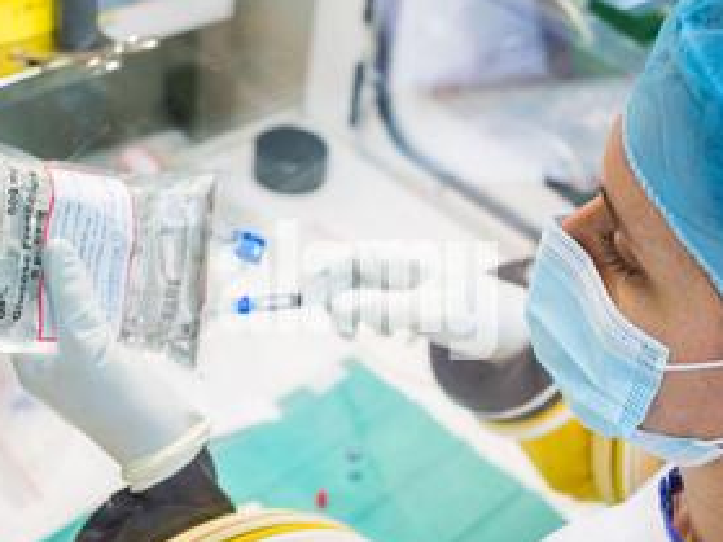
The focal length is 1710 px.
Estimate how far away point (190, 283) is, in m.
0.975
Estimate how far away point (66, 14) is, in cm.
110.5
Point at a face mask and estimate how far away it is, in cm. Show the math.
Pixel: (607, 356)
Opposite edges: (535, 268), (700, 462)
Apparent size = sqrt((700 - 535)^2 + (462 - 268)^2) = 255 px
True size ≈ 13.8 cm
Distance = focal length * true size / apparent size = 1710 * 13.8 / 255 = 92.5 cm
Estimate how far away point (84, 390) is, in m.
0.941
